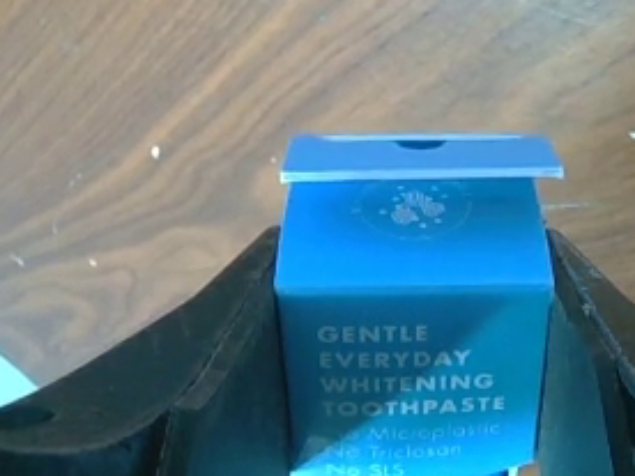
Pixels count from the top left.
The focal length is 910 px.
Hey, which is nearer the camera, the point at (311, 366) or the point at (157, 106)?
point at (311, 366)
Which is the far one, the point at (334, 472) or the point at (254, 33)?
point at (254, 33)
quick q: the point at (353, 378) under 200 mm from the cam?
yep
